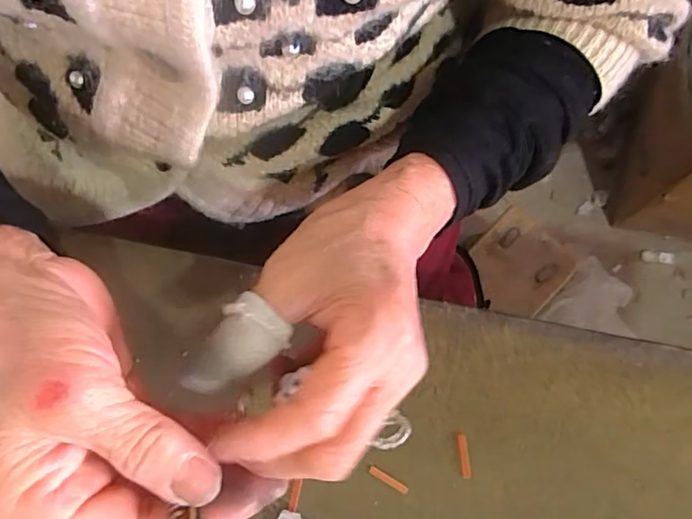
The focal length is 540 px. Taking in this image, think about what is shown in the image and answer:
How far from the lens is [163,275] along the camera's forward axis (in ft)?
0.997

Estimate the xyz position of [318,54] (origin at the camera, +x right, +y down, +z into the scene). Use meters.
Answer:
(-0.013, -0.089, 0.239)

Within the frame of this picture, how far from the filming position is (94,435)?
167mm

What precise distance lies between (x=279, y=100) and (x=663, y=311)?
96.6cm

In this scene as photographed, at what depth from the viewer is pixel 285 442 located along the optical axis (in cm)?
18.3

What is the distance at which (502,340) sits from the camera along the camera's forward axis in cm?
29.0

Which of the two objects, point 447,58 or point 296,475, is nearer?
point 296,475

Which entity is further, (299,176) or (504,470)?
(299,176)

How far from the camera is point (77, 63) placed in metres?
0.246

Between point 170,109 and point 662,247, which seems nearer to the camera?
point 170,109

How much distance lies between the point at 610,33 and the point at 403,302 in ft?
0.616

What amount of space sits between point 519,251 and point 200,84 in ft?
2.090

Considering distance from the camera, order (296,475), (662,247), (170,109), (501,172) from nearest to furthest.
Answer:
(296,475), (170,109), (501,172), (662,247)

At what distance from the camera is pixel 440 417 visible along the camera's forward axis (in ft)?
0.926

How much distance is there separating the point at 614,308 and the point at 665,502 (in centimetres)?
68.2

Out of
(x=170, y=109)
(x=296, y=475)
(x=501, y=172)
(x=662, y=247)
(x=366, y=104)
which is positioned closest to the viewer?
(x=296, y=475)

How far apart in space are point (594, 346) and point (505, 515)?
0.325 ft

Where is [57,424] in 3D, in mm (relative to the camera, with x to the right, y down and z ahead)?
(-89, 51, 161)

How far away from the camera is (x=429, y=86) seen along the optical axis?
334 mm

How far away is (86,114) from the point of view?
0.833 feet

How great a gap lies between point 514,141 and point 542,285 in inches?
21.45

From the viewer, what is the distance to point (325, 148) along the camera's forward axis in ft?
1.066

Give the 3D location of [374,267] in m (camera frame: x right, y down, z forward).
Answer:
(0.010, 0.003, 0.205)
